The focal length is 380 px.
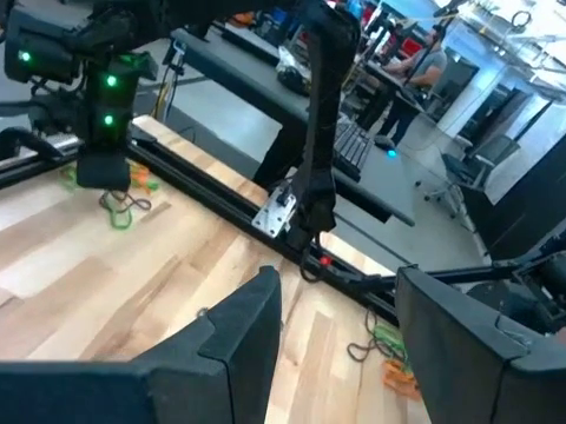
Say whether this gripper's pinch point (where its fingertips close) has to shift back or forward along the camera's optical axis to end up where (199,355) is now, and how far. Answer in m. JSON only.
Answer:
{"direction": "back", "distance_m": 0.048}

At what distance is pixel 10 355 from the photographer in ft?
1.172

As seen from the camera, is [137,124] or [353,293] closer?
[353,293]

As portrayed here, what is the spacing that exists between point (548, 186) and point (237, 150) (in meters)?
3.014

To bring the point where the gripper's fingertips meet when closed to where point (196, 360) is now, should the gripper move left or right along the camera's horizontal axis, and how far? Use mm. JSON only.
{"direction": "left", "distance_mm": 30}

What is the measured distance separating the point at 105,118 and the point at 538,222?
3999mm

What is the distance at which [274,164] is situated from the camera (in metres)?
1.027

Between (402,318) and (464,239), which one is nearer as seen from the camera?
(402,318)

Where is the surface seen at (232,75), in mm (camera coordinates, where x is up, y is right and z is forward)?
(335, -122, 950)

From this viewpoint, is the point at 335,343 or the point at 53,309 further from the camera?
the point at 335,343

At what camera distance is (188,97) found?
3.185 meters

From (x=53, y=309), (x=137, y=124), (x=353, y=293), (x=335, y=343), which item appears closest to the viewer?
(x=53, y=309)

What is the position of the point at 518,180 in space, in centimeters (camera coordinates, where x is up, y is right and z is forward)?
(33.6, 252.4, 393.7)

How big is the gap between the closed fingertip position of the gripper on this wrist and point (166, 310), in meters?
0.414

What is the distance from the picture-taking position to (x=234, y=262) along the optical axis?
0.613 m

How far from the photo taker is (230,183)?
78.3cm

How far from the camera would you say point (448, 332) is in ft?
0.237

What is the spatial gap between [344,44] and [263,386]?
0.461 m

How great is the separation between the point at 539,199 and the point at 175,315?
408.4 centimetres

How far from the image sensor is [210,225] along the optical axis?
2.140 ft

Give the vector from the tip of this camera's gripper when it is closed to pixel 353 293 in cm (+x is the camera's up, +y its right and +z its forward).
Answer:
(-12.9, 11.2, 58.1)

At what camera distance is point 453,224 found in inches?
164.05

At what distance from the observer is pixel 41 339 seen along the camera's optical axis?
1.247 feet

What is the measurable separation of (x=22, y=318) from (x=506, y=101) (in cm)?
547.6

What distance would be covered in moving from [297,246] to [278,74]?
1.973 ft

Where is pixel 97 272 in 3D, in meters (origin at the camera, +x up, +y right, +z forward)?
(-0.073, -0.223, 0.472)

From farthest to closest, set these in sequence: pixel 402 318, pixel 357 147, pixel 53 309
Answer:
pixel 357 147 > pixel 53 309 > pixel 402 318
